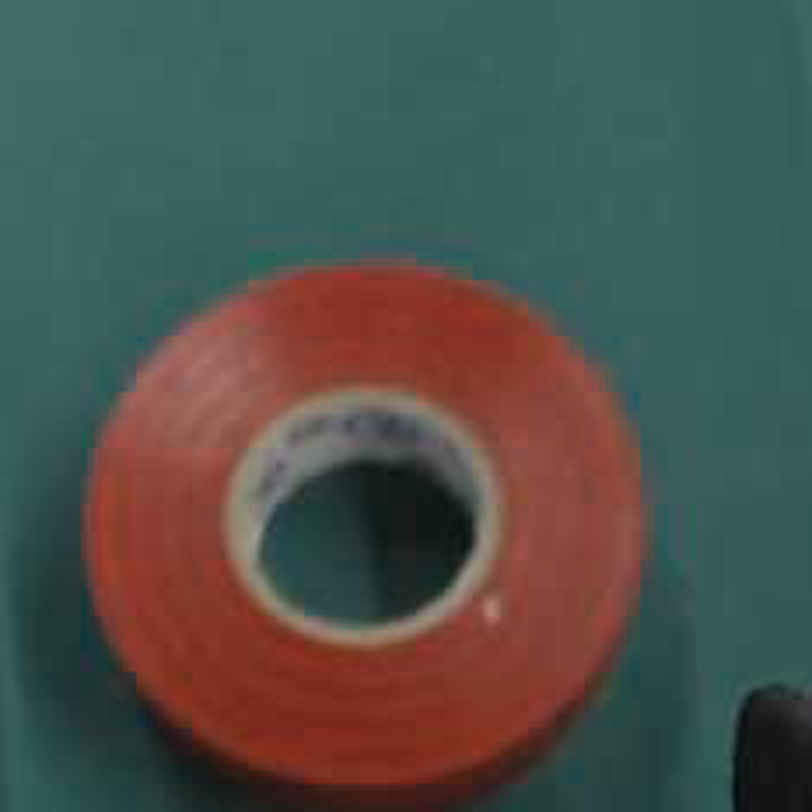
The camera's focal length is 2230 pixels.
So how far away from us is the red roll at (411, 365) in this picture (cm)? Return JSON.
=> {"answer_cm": 30.0}
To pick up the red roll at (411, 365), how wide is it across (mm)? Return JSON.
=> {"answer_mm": 74}
